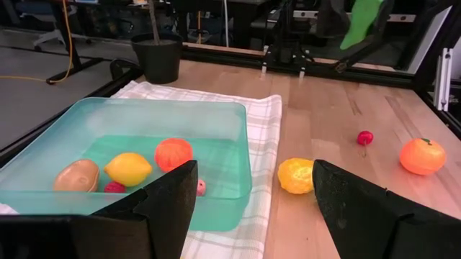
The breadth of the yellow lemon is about 4.7 centimetres.
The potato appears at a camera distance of 26.1 centimetres.
